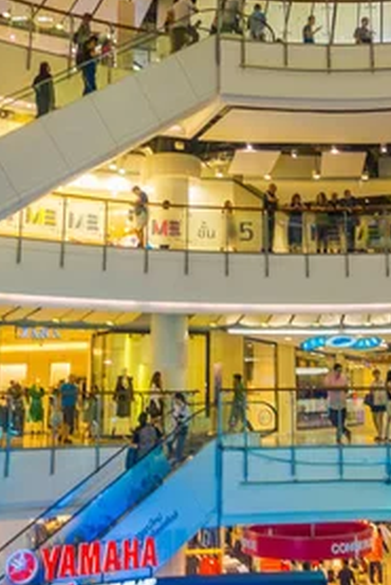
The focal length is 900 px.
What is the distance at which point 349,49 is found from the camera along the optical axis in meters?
19.2

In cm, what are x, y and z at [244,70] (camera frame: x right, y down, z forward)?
(100, -463, 1853)

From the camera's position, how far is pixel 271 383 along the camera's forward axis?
1109 inches

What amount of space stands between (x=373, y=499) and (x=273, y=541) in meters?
2.14

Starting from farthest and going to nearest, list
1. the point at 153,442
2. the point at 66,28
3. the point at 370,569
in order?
the point at 370,569, the point at 66,28, the point at 153,442

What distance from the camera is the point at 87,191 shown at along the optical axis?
22.7 metres

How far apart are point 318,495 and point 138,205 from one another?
679 centimetres

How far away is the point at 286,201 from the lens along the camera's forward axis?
26.7 meters

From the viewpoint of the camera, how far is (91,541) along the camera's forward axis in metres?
13.0

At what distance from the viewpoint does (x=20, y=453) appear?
1567 centimetres

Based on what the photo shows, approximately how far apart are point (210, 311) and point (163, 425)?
11.9ft

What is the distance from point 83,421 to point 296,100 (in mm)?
7974

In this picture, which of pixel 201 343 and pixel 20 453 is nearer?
pixel 20 453

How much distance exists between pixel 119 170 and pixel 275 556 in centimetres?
1040

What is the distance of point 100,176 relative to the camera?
22.7m

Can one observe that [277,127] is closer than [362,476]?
No

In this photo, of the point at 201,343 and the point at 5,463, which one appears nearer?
the point at 5,463

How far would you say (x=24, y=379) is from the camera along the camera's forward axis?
24036 millimetres

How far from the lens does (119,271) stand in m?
18.6

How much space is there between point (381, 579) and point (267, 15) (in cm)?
1442

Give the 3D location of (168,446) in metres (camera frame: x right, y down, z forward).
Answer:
(-0.43, 2.51, 15.36)

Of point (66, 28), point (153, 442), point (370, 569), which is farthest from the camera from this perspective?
point (370, 569)

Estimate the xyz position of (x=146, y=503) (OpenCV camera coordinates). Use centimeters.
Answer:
(-74, 329, 1477)
